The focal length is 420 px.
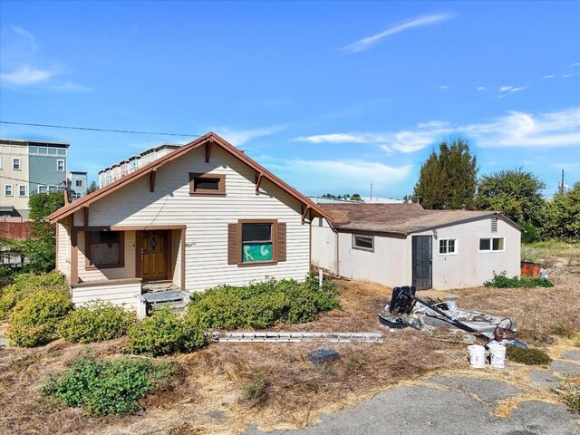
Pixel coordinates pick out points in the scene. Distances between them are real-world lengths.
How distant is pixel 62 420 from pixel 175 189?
8.06 metres

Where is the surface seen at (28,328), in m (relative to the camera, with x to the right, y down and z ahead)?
(-5.99, 2.54, 9.69)

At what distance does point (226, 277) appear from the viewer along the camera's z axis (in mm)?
13945

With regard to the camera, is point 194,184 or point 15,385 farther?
point 194,184

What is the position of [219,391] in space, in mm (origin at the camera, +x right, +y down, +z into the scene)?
(-1193, 2964, 7184)

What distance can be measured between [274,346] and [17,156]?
50126 mm

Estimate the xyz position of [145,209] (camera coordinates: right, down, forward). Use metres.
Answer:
(-4.37, -0.23, 12.79)

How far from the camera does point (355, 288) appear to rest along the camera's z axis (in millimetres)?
16797

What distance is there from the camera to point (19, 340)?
9.55 metres

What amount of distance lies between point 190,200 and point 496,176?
35.8m

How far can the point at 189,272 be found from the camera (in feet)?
44.0

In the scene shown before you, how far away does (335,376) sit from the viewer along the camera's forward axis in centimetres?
786

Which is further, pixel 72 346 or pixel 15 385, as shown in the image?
pixel 72 346

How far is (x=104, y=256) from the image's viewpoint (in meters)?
13.0

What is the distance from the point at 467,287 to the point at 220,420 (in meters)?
14.4

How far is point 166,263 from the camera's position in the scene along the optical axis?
14367 millimetres

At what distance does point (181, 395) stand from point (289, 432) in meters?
2.15

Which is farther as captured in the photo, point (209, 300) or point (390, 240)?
point (390, 240)

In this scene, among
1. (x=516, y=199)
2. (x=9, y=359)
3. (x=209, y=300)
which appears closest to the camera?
(x=9, y=359)

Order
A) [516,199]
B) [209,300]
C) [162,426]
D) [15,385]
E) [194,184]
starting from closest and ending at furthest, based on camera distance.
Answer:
1. [162,426]
2. [15,385]
3. [209,300]
4. [194,184]
5. [516,199]

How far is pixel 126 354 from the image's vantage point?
28.9 feet

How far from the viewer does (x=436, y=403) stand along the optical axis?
674 cm

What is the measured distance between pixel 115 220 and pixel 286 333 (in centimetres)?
614
